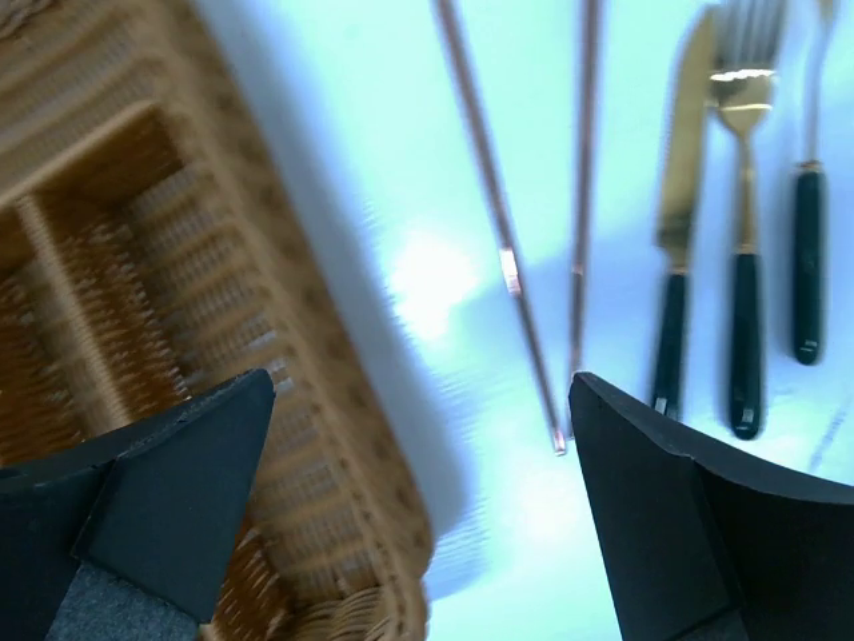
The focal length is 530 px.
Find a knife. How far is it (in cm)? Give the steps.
Position in the image: (677, 203)
Opposite edges: (658, 211), (694, 215)
Size in pixels = sqrt((694 - 658)^2 + (215 - 211)^2) = 36 px
Physical size ≈ 1.6 cm
Distance = focal length * physical size / size in pixels = 530 * 1.6 / 36 = 23.6 cm
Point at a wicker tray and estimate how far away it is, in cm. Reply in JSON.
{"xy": [162, 274], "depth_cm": 28.6}
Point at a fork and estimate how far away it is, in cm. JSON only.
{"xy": [749, 23], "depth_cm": 22.1}
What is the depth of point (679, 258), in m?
0.238
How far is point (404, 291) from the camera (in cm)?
26.7
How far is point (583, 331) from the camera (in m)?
0.251
